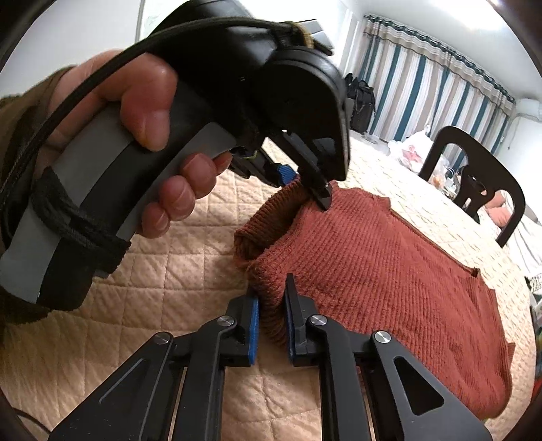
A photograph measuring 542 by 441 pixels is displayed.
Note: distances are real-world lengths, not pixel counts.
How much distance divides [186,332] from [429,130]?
4.157 m

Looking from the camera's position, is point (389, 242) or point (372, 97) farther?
point (372, 97)

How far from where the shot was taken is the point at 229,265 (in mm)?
149

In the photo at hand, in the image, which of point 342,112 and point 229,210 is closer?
point 342,112

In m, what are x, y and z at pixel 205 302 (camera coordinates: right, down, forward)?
(-0.042, 0.048, 0.127)

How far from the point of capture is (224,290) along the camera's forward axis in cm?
13.5

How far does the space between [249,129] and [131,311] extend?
0.429 ft

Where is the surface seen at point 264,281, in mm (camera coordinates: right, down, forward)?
(-2, 27, 103)

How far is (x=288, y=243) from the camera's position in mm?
133

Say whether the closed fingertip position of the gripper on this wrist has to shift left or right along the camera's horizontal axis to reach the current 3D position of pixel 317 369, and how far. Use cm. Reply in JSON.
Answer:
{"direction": "right", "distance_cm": 2.9}

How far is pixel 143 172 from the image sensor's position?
0.060 metres

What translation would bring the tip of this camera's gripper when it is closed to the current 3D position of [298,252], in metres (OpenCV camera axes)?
(0.018, -0.021, 0.004)

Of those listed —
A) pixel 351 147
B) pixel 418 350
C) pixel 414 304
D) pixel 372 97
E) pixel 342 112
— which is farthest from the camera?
pixel 372 97

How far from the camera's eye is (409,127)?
2777mm

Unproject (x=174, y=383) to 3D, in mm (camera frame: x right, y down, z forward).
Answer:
(-33, 55, 53)

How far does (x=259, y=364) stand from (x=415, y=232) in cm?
23.4

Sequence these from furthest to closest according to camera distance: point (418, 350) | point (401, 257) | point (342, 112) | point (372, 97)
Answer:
point (372, 97), point (401, 257), point (418, 350), point (342, 112)

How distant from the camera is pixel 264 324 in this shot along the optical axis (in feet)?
0.362

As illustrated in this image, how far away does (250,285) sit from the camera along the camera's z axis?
0.106 metres

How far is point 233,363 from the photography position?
0.215ft

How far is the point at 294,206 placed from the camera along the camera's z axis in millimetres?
158

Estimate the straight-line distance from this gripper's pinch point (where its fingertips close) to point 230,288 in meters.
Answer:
0.029

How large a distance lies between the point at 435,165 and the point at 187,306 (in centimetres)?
67.1

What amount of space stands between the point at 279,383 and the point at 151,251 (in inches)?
5.11

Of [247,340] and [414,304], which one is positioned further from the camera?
[414,304]

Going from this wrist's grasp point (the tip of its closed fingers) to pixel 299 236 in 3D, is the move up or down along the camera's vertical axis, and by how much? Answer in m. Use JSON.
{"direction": "up", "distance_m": 0.031}

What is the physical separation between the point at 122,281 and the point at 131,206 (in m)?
0.096
